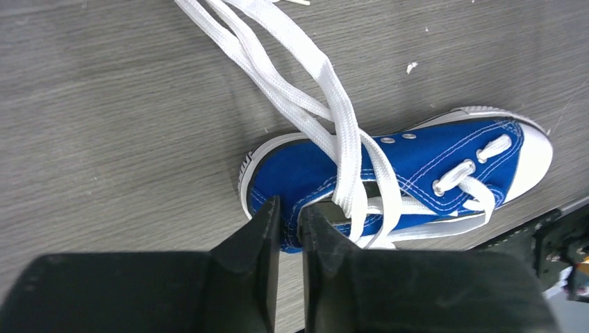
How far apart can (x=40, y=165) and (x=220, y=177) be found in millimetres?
94

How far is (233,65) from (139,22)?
0.052 metres

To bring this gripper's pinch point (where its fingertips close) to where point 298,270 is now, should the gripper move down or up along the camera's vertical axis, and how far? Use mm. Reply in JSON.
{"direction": "down", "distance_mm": 63}

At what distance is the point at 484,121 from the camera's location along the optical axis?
0.212 meters

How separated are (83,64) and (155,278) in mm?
164

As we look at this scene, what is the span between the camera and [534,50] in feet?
0.837

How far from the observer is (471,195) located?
18.1 cm

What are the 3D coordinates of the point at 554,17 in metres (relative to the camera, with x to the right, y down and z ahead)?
(0.221, -0.127, 0.252)

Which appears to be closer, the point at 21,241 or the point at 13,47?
the point at 13,47

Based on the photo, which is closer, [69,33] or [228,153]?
[69,33]

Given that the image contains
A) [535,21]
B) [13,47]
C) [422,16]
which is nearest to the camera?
[13,47]

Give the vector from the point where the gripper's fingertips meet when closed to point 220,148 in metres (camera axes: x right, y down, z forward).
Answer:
(-0.043, -0.030, 0.037)

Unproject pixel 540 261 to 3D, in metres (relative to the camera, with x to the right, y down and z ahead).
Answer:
(0.282, 0.109, 0.340)

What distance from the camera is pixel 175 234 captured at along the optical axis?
0.632ft

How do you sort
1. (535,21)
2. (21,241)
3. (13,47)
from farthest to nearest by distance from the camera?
(535,21) → (21,241) → (13,47)

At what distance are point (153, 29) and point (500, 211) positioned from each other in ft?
1.112

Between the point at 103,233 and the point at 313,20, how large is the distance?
18.1 cm

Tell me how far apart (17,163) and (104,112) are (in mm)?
50

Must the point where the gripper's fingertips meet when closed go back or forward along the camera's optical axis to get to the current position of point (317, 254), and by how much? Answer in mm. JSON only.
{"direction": "back", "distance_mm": 73}

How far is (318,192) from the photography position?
0.141 metres

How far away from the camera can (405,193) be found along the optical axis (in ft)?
0.538

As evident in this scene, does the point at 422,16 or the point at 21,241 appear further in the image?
the point at 422,16

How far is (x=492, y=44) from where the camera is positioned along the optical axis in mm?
237

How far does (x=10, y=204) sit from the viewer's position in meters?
0.157

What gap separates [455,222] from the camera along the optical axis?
19.8 centimetres

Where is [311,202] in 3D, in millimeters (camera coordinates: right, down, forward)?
(8, 16, 139)

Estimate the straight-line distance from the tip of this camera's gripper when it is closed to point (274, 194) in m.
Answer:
0.010
